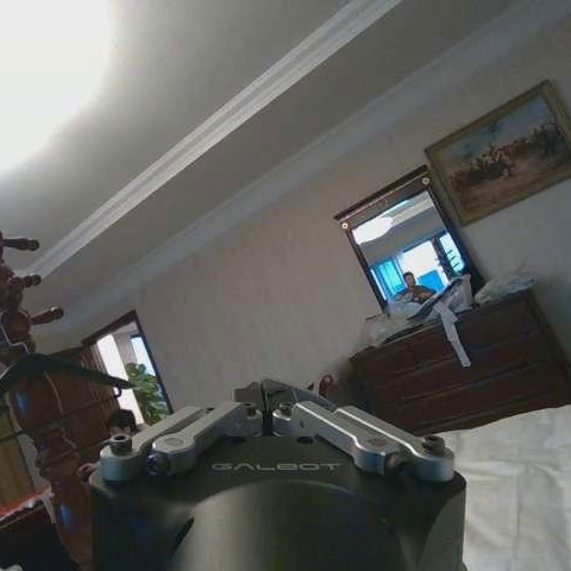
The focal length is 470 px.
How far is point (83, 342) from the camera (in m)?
5.39
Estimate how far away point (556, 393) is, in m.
2.58
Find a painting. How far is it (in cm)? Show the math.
Location: (524, 148)
Edge pixels: (487, 115), (528, 195)
Size in the image = √((528 − 487)² + (195 − 115)²) = 90 px
Real size ≈ 60.0 cm
Distance from the camera = focal length × real size ÷ size in the image = 470 × 60.0 ÷ 90 = 313.3 cm
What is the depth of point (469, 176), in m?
3.16
